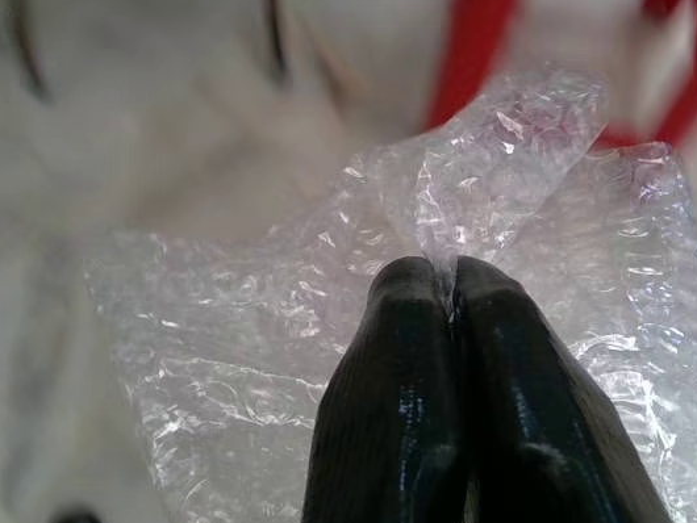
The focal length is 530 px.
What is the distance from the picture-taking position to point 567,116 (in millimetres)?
116

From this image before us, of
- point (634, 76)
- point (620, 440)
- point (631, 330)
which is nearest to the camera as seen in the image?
point (620, 440)

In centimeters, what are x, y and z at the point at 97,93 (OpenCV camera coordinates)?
(-41.3, -27.5, 89.5)

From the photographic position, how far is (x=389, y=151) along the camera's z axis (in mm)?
117

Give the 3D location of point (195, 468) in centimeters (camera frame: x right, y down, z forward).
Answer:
(-3.3, 4.4, 11.3)

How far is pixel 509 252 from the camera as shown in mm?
118

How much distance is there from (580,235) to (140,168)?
837 mm

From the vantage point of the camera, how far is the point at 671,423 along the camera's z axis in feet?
0.339

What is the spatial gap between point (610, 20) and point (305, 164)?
0.545m

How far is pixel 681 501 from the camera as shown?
9.8cm

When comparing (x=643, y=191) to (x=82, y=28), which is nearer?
(x=643, y=191)

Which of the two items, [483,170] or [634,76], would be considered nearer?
[483,170]

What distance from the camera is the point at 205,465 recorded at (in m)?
0.113

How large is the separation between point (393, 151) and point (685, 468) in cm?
8.5

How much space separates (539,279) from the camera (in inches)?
4.58

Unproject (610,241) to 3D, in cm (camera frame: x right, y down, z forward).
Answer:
(5.9, -0.4, 11.9)

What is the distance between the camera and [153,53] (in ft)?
2.975

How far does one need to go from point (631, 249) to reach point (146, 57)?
94.6cm

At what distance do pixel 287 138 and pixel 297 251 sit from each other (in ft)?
2.456

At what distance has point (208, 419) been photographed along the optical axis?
11.6 centimetres

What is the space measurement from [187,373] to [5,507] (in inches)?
30.43

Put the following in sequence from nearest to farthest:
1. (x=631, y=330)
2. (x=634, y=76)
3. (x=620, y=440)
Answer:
(x=620, y=440)
(x=631, y=330)
(x=634, y=76)

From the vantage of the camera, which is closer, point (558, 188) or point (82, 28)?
point (558, 188)
